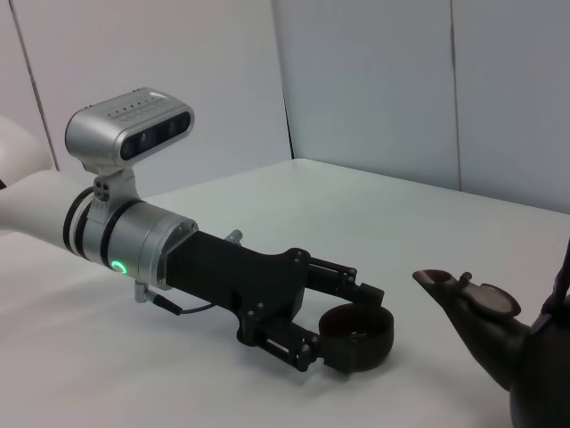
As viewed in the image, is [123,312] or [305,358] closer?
[305,358]

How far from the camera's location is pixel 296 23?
2.896 ft

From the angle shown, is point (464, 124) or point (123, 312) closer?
point (123, 312)

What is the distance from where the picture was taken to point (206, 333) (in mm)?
432

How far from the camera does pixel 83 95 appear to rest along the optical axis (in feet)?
2.560

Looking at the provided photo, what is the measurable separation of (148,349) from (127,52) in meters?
0.528

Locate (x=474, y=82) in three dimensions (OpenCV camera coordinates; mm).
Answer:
(214, -155, 635)

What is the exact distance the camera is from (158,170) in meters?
0.868

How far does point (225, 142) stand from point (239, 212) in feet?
0.759

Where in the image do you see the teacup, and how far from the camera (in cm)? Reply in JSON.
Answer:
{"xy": [361, 334], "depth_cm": 36.9}

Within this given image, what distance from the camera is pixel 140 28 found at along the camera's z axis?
0.803m

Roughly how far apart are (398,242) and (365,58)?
329 millimetres

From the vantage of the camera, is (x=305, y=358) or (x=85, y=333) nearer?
(x=305, y=358)

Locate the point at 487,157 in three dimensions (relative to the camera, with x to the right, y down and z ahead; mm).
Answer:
(236, -70, 653)

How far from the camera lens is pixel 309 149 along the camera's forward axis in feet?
3.173

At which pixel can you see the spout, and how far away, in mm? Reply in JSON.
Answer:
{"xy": [463, 295], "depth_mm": 248}

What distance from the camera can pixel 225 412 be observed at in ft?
1.103

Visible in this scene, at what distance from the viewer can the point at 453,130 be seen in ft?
2.243

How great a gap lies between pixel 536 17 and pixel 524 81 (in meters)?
0.066
